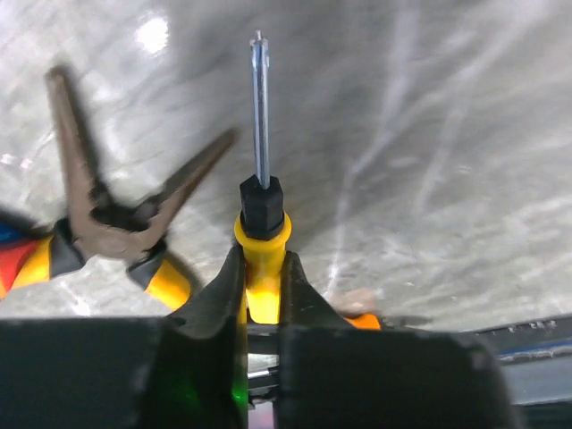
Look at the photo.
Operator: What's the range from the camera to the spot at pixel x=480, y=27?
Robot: around 8 cm
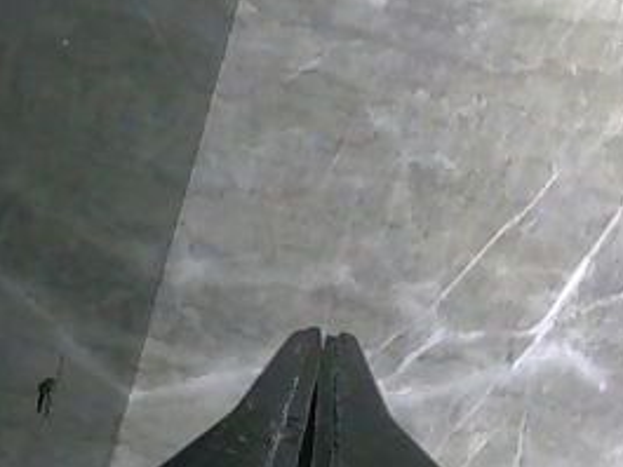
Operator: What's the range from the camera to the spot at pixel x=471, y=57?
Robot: around 22 cm
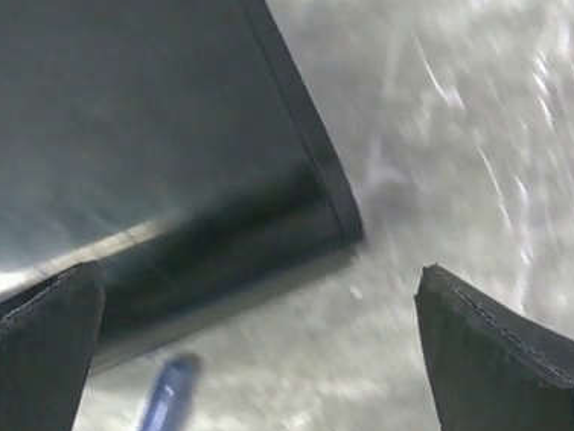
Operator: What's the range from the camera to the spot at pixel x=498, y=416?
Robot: around 9 cm
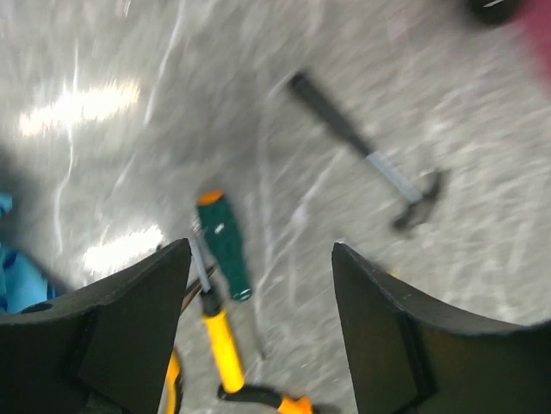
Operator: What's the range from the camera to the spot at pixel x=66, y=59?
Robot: around 20 cm
